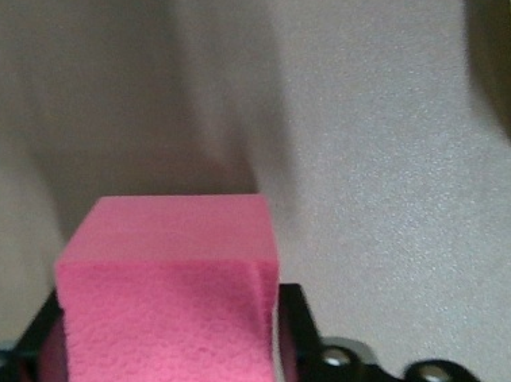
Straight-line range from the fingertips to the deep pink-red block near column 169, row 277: 0.030 m.
